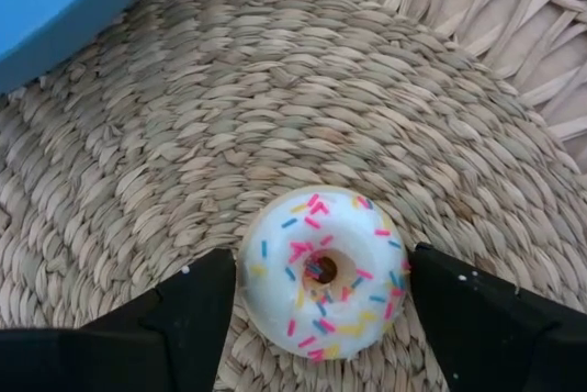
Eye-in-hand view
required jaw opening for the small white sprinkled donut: 4.6 centimetres
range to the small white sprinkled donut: 10.0 centimetres
